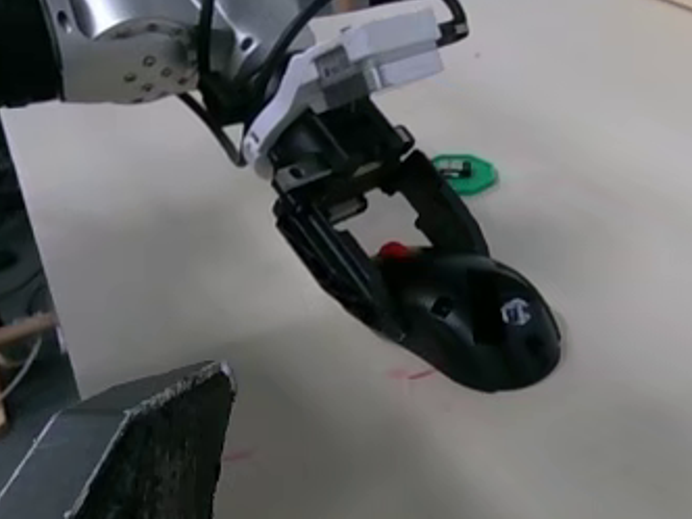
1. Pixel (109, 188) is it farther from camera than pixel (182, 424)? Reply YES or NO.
YES.
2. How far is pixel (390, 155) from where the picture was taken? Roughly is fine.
About 366 millimeters.
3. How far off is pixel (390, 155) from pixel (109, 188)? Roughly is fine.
About 205 millimeters.
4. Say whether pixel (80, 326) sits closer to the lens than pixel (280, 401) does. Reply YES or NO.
NO.
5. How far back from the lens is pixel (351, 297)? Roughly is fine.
About 359 millimeters.
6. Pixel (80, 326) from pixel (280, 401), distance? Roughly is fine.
About 112 millimeters.
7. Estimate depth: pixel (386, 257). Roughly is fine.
About 377 millimeters.
